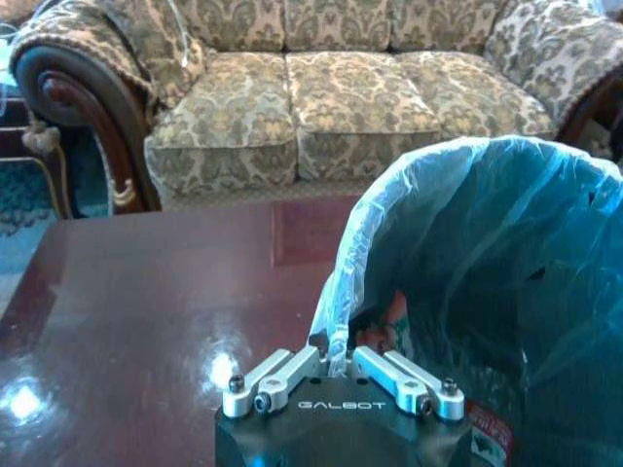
Input: How far back from the lens is the surface at column 12, row 316, in centimetres? Leave out the unit.
Output: 56.8
Input: Does the white bag liner at pixel column 336, row 342 sit beyond the 31 cm mark from the camera? Return a boolean.
Output: False
